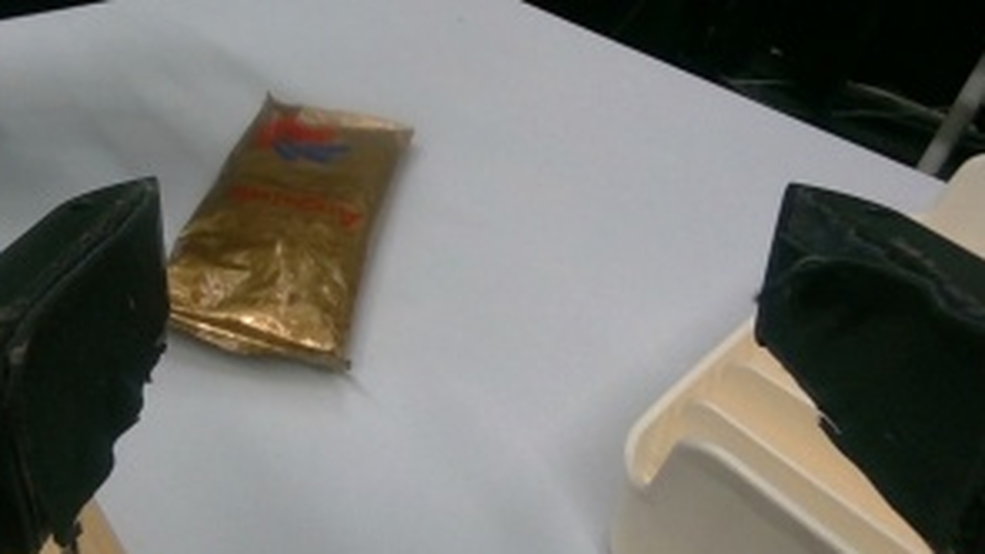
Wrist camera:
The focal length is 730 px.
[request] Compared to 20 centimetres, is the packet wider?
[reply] no
